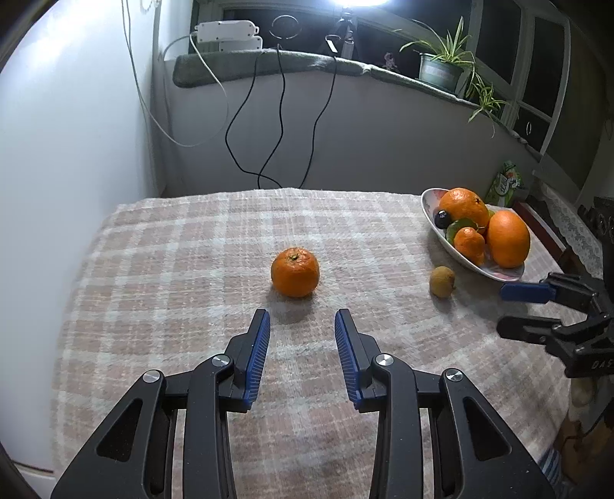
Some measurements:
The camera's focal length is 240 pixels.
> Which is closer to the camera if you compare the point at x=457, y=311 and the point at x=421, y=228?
the point at x=457, y=311
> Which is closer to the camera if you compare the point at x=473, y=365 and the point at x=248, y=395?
the point at x=248, y=395
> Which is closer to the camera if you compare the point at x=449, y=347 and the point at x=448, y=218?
the point at x=449, y=347
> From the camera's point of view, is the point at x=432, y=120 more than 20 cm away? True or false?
true
